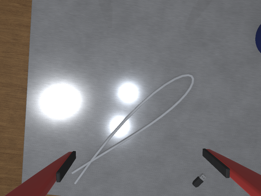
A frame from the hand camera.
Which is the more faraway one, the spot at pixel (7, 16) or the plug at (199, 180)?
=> the spot at pixel (7, 16)
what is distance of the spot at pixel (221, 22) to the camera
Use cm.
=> 34.8 cm
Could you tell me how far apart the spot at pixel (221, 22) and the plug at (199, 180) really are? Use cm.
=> 36.3 cm
